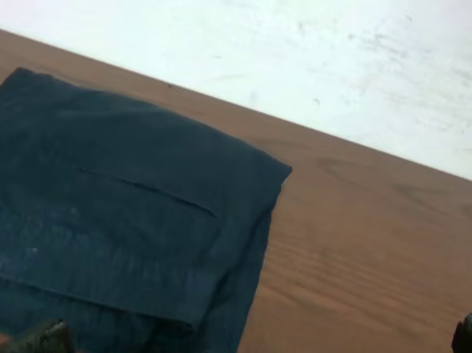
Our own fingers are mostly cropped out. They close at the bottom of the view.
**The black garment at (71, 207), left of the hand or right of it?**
left

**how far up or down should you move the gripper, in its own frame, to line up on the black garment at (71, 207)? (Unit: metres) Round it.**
down by 0.06 m

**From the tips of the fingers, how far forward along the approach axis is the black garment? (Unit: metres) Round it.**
0.17 m

